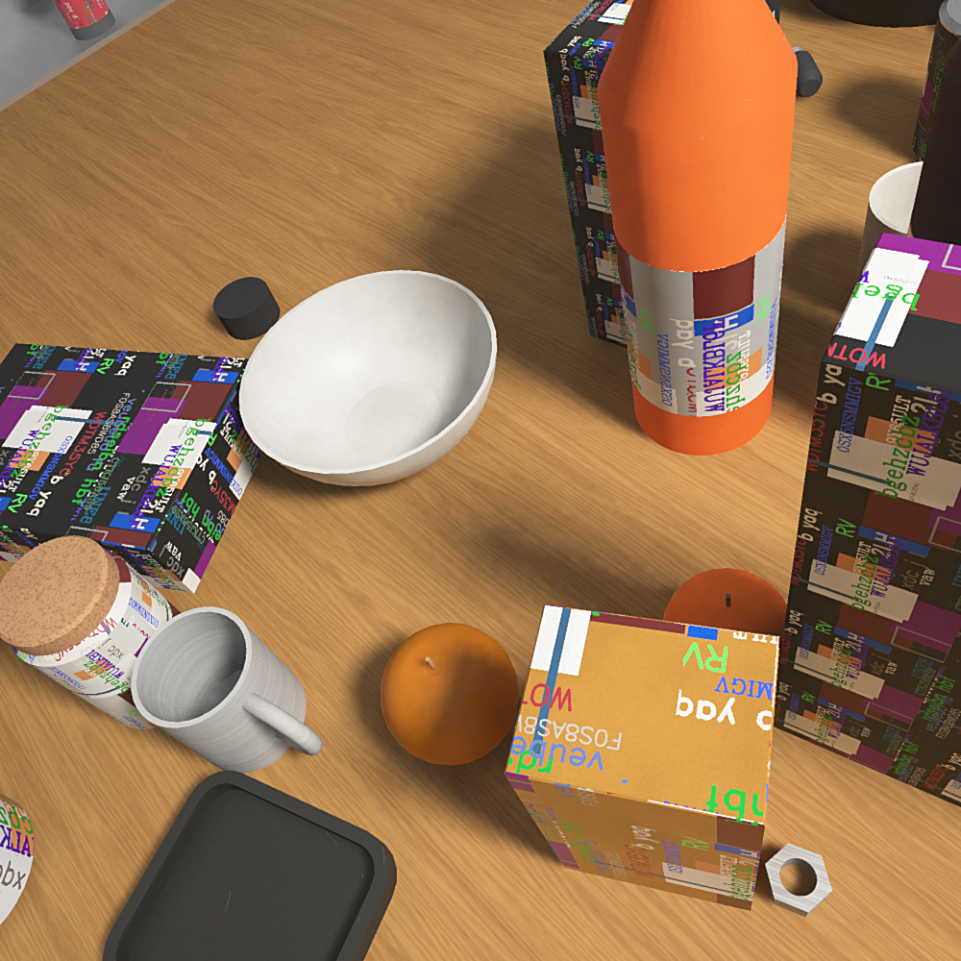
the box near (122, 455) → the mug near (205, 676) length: 17 cm
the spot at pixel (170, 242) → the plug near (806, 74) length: 58 cm
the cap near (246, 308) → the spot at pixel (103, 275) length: 20 cm
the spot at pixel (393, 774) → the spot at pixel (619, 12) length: 43 cm
